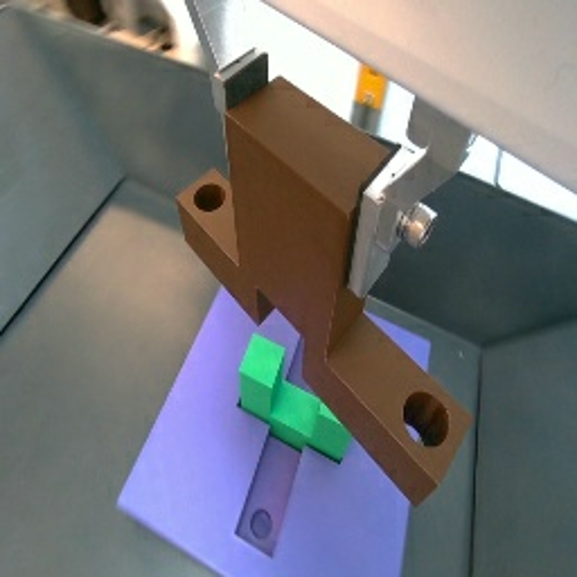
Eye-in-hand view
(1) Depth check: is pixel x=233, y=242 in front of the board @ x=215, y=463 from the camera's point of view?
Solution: yes
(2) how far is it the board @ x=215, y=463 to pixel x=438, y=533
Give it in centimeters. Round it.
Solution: around 23 cm
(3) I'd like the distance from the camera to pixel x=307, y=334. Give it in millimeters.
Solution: around 165 mm
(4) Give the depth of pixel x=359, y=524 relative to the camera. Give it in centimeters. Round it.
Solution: around 29 cm
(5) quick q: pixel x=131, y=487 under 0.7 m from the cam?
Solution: yes
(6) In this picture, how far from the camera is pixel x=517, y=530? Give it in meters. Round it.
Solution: around 0.32 m
